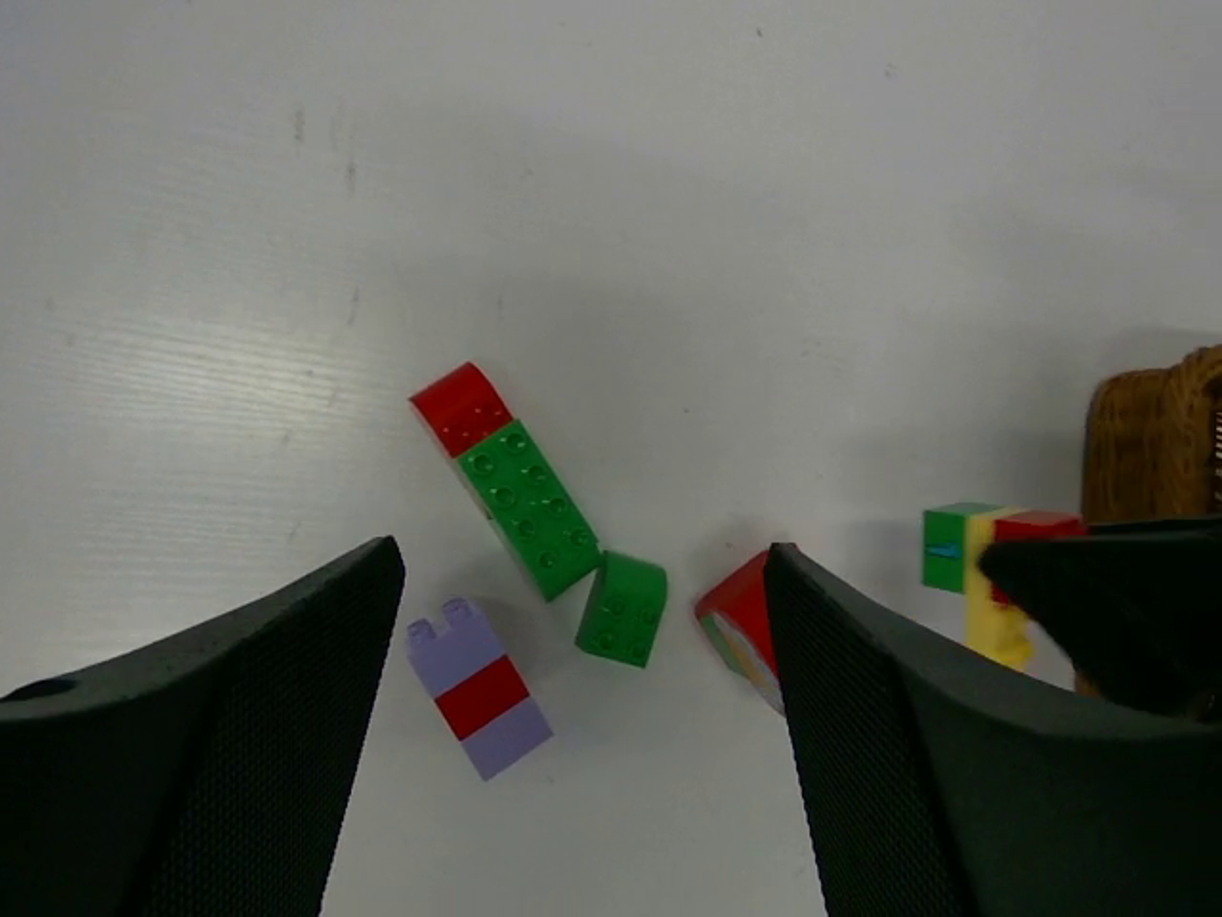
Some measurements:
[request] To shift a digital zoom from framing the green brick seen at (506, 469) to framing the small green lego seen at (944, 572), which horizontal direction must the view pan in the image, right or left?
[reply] right
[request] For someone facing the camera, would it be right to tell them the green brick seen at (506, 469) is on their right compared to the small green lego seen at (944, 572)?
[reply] yes
